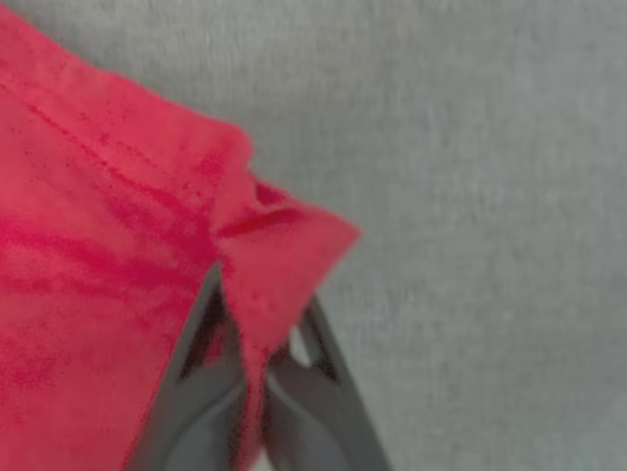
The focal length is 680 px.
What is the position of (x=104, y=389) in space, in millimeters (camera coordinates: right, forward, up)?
(-53, 167, -39)

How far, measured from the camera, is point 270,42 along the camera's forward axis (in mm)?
166

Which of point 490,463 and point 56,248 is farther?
point 490,463

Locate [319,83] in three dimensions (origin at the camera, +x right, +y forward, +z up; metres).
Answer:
(0.001, 0.169, 0.038)

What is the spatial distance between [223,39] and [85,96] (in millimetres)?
36

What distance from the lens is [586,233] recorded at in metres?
0.18

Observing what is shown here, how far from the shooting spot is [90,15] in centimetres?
16.0

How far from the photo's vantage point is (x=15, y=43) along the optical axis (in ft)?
0.51

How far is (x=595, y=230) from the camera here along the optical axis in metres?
0.18

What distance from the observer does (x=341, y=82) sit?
0.17 m

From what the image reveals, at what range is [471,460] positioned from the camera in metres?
0.19

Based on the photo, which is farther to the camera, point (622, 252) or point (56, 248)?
point (622, 252)

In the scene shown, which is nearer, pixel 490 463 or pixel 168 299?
pixel 168 299

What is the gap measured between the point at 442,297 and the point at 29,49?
0.12m

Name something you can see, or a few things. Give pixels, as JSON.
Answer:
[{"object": "red hem", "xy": [276, 245]}]

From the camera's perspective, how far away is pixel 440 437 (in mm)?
185

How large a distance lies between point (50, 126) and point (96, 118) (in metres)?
0.01

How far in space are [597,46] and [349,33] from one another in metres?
0.06
